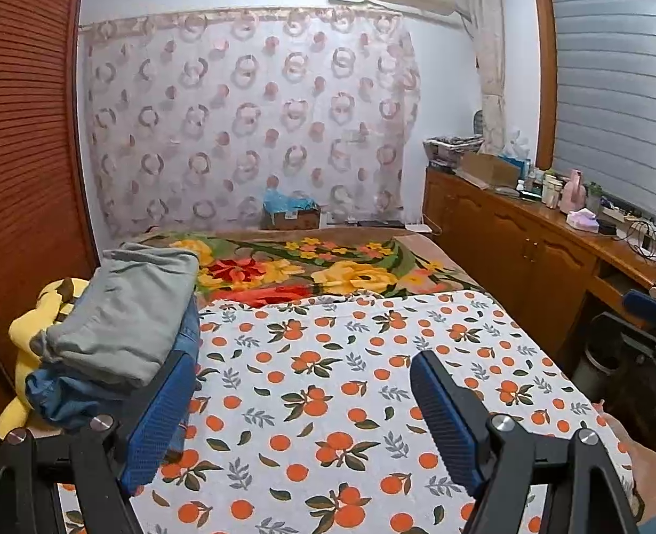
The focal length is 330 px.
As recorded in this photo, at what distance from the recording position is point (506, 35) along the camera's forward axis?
154.8cm

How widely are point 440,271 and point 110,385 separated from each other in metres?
1.19

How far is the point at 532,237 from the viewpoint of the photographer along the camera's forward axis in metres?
1.36

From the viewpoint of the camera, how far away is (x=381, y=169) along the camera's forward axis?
6.992 ft

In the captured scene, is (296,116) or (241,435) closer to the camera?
(241,435)

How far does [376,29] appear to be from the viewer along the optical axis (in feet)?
5.68

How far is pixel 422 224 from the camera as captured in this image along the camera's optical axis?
7.650 ft

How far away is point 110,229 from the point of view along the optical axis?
1.87 metres

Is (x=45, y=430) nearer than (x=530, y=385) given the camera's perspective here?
Yes

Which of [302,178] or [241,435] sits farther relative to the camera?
[302,178]

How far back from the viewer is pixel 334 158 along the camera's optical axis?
6.739ft

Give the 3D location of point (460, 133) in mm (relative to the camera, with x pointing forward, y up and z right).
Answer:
(2142, 965, 977)

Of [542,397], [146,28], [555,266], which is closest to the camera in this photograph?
[542,397]

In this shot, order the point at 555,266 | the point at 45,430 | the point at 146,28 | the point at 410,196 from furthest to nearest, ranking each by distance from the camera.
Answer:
the point at 410,196
the point at 146,28
the point at 555,266
the point at 45,430

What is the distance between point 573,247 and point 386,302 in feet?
3.70

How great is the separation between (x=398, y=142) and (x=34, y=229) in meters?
2.06

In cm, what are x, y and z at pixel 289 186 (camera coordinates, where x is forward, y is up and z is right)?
(206.4, 51.2, -23.9)

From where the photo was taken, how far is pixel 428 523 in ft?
0.69

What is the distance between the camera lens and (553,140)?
5.062 feet

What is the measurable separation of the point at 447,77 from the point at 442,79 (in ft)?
0.14

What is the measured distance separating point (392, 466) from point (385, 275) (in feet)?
2.94

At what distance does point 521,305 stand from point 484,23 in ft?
5.81

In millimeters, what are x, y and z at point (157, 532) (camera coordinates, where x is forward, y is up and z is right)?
(179, -219, -136)
